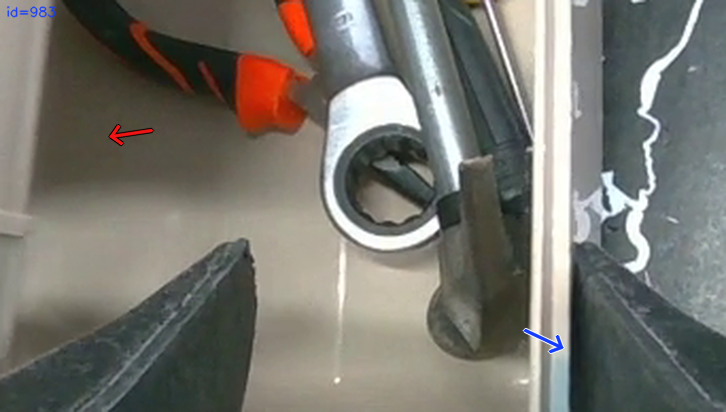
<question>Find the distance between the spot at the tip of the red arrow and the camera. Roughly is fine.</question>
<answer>26 cm</answer>
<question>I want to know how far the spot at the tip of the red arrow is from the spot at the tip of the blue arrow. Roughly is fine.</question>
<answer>18 cm</answer>
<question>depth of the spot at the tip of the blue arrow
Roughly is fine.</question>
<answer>12 cm</answer>
